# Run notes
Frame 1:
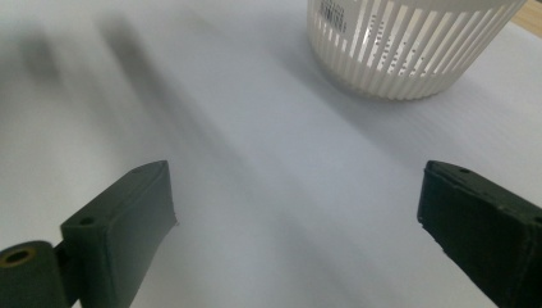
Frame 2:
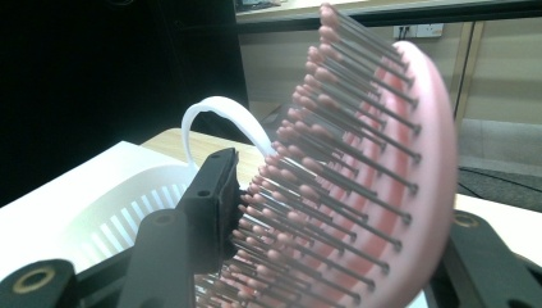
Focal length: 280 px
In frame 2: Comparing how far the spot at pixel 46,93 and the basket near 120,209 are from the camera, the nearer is the basket near 120,209.
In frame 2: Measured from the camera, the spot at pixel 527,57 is 0.95 metres away.
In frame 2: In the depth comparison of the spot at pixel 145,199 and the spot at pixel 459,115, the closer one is the spot at pixel 145,199.
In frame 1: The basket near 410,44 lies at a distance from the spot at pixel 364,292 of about 0.15 metres.
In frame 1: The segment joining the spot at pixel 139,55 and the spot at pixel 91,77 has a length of 0.05 metres.
